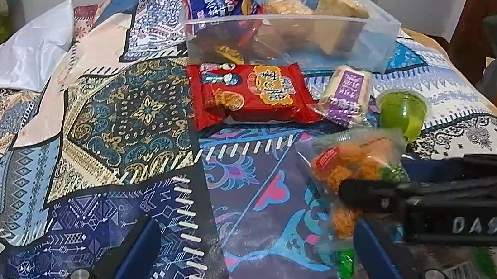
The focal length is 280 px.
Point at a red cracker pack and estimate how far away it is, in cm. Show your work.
Pixel: (254, 96)
Edges: (191, 96), (309, 91)
Size in the image = √((309 − 191)² + (96 − 91)²) = 118 px
Physical size ≈ 11.4 cm
Depth = focal length × physical size ÷ size in the image = 280 × 11.4 ÷ 118 = 27.1 cm
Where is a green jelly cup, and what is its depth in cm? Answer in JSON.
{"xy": [402, 114], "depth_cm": 23.3}
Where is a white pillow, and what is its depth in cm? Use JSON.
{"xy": [31, 51], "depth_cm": 60.2}
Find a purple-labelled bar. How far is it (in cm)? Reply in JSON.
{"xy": [346, 94], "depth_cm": 24.3}
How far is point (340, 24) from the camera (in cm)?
27.6
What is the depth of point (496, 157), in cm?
14.3
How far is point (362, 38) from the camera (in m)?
0.295
